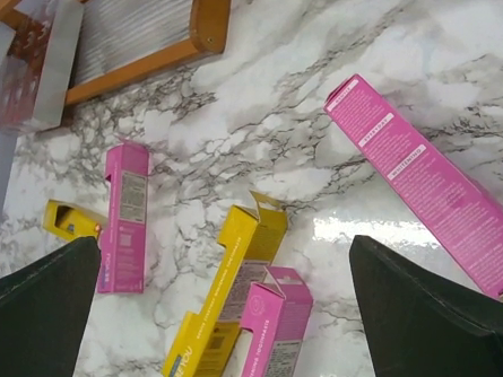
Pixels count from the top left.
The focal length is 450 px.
From the camera's view, does the pink carton located at (477, 230) sit left or right of the gripper?
(A) right
(B) left
A
Destination is the long magenta-pink carton located at (122, 242). Moving the pink carton located at (477, 230) there: closer to the camera or farther from the camera?
(A) farther
(B) closer
A
Taking the long magenta-pink carton located at (122, 242) as the reference point, is the pink carton located at (477, 230) to the right or to the left in the picture?
(A) right
(B) left
A
